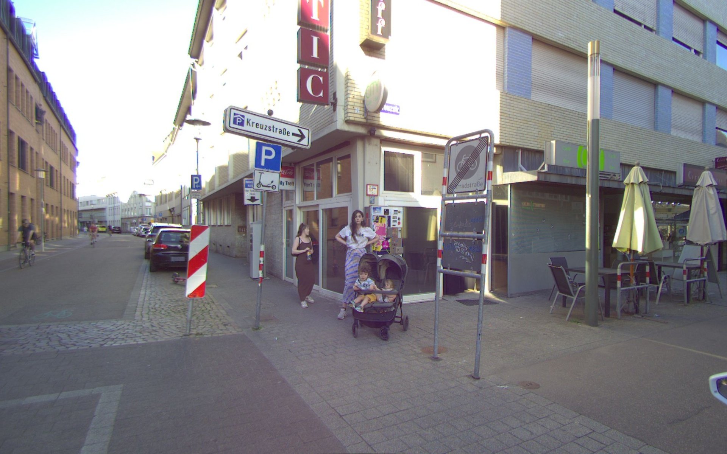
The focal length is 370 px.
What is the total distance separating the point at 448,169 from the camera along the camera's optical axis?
14.7ft

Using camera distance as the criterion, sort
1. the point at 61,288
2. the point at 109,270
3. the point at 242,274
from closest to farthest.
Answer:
the point at 61,288 → the point at 242,274 → the point at 109,270

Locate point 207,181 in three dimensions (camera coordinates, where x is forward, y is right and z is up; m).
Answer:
(21.19, -9.03, 2.64)

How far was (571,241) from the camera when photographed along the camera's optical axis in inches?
376

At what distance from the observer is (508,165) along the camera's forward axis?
8434mm

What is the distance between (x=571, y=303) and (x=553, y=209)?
9.06 ft

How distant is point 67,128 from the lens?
48686 millimetres

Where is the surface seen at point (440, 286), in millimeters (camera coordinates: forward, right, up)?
(7974, 1580, -1173)

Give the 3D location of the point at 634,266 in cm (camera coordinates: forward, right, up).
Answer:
(805, 580, -78)

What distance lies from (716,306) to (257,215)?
12671mm

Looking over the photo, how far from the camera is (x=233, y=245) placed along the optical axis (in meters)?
18.1

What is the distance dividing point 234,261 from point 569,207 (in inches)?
493

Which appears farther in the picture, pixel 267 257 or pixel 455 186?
pixel 267 257

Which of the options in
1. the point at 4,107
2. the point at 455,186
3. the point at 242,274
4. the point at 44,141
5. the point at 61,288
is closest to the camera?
the point at 455,186

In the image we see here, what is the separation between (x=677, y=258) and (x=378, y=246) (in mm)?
7758

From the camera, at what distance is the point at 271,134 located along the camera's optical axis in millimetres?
5904

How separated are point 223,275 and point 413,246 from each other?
870cm

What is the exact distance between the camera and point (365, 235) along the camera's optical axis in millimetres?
6423

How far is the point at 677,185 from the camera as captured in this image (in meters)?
10.6

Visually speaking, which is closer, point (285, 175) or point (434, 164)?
point (434, 164)

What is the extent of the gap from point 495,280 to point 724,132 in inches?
532

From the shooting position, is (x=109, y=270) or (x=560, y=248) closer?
(x=560, y=248)

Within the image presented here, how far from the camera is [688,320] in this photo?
6.17m
